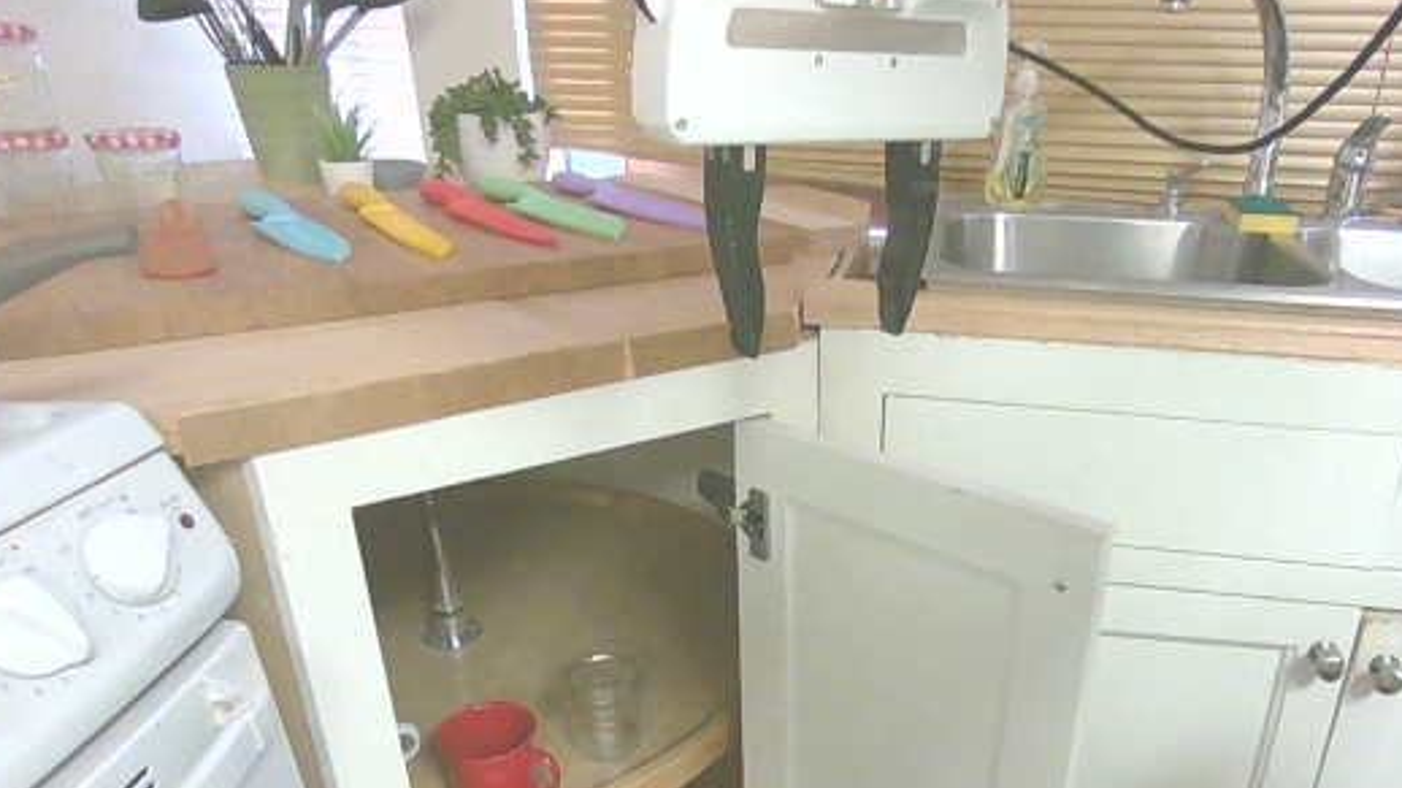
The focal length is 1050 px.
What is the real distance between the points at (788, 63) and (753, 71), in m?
0.019
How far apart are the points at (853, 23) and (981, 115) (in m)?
0.091
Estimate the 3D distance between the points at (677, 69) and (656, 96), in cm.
1.4
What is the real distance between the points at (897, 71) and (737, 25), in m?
0.089
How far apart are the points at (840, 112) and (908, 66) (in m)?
0.045
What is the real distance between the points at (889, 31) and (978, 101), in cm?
6.6
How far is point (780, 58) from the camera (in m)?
0.459
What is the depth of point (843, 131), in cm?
49.2
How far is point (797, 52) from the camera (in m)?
0.463
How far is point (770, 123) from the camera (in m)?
0.467
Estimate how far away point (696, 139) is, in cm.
45.0
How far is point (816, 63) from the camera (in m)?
0.470
